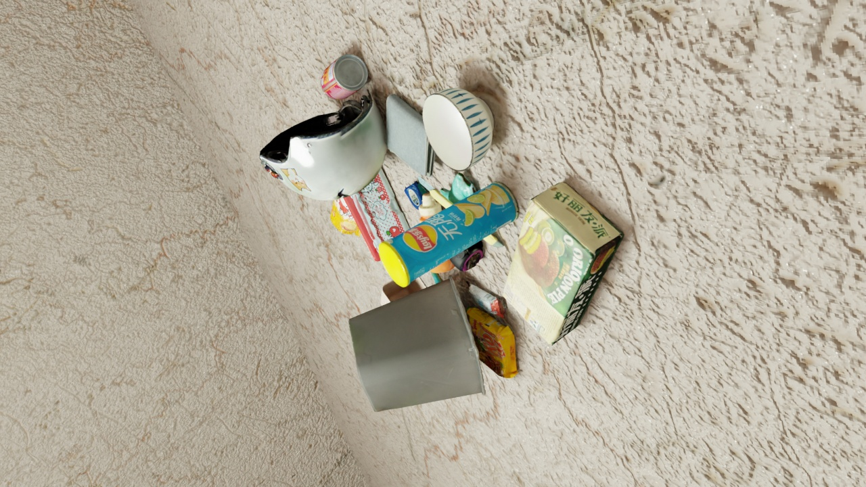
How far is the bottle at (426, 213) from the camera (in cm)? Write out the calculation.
Edges: (427, 192), (443, 273)
Real span parallel to the image plane ≈ 15.2 cm
Span in pixels = √((443 - 427)² + (273 - 192)²) = 83 px
Focal length ≈ 620 px
Depth = focal length × real span / span in pixels = 620 × 15.2 / 83 = 113.5 cm
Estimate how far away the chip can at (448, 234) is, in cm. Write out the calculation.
Edges: (385, 270), (511, 194)
Real span parallel to the image plane ≈ 21.7 cm
Span in pixels = √((511 - 385)² + (270 - 194)²) = 147 px
Depth = focal length × real span / span in pixels = 620 × 21.7 / 147 = 91.5 cm
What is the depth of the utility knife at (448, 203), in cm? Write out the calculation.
Edges: (420, 212), (502, 246)
Real span parallel to the image plane ≈ 14.6 cm
Span in pixels = √((502 - 420)² + (246 - 212)²) = 89 px
Depth = focal length × real span / span in pixels = 620 × 14.6 / 89 = 101.7 cm
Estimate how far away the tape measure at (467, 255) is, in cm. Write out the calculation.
Edges: (452, 263), (483, 244)
Real span parallel to the image plane ≈ 6.4 cm
Span in pixels = √((483 - 452)² + (263 - 244)²) = 36 px
Depth = focal length × real span / span in pixels = 620 × 6.4 / 36 = 110.2 cm
